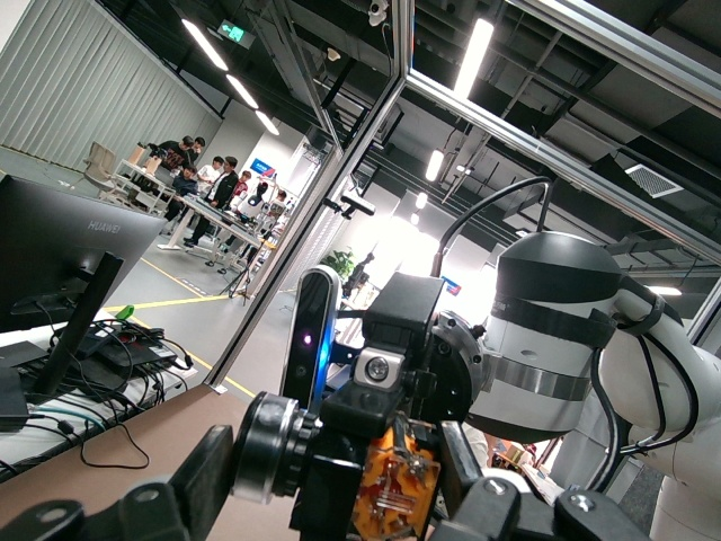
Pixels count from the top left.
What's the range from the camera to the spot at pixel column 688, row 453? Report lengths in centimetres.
Maybe 41.3 centimetres.
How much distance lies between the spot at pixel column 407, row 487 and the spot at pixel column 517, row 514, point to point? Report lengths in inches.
Somewhere around 1.3 inches.
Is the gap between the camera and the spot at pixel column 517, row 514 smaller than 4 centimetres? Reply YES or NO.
NO
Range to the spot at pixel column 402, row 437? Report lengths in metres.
Roughly 0.134 metres.
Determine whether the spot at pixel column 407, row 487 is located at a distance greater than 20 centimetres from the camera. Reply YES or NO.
NO
